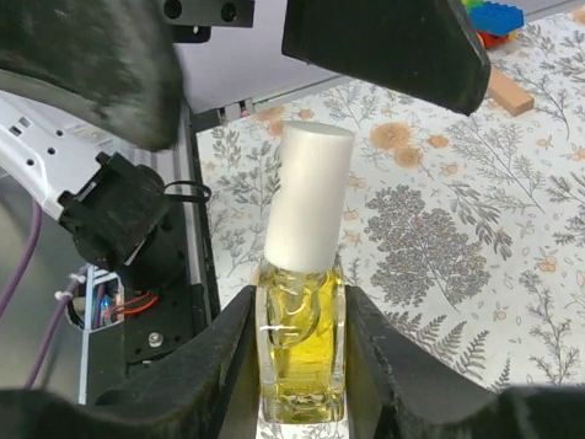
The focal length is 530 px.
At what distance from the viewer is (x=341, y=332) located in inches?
4.63

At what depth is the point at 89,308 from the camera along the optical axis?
0.561m

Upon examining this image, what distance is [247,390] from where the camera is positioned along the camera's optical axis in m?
0.104

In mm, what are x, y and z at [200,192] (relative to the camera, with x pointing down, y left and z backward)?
(-32, 109, -636)

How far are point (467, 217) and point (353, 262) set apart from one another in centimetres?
12.1

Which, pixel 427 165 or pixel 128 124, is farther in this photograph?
pixel 427 165

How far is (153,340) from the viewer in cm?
50.4

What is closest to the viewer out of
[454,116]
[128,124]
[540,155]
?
[128,124]

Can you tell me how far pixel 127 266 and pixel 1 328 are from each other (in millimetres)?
197

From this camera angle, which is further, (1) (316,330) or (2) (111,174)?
(2) (111,174)

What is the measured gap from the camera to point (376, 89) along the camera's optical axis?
0.669 metres

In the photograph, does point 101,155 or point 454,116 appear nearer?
point 101,155

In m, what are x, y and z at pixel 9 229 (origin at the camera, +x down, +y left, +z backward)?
(0.013, 0.358, -0.676)

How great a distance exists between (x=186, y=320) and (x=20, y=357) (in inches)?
7.33

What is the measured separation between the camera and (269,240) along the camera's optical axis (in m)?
0.115

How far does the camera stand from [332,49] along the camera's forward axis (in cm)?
15.3

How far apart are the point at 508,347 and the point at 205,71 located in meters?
0.532

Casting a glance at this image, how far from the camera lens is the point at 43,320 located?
56.7cm

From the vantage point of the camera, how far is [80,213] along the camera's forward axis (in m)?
0.436

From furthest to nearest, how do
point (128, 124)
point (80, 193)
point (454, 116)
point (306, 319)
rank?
point (454, 116), point (80, 193), point (306, 319), point (128, 124)

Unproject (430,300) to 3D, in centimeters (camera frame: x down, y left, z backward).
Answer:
(7.3, -12.4, -47.2)

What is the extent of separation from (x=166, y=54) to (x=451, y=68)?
7.6 centimetres

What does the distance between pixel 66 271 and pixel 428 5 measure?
567 mm
